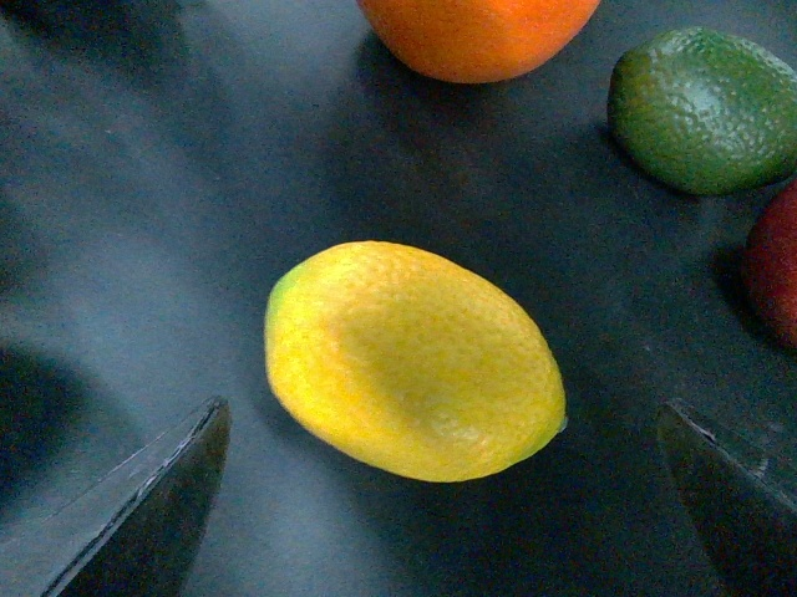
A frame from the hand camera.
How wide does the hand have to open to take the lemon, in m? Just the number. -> 0.056
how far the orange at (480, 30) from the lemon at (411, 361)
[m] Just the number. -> 0.122
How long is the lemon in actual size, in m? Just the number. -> 0.083
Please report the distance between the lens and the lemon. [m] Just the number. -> 0.113
